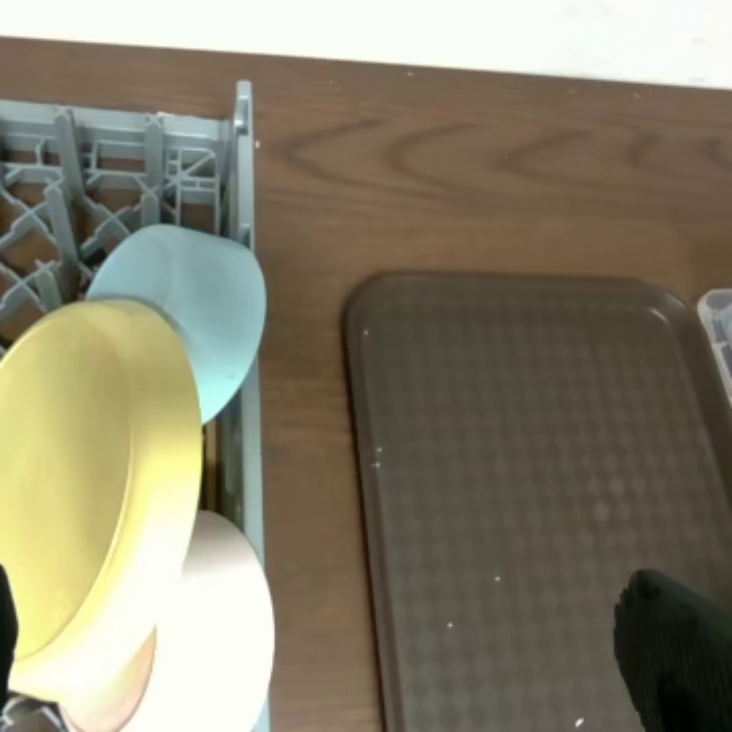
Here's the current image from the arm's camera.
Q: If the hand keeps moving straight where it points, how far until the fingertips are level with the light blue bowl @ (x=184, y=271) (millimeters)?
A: approx. 249 millimeters
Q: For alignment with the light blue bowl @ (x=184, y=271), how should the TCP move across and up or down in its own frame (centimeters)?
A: left 6.7 centimeters and down 3.1 centimeters
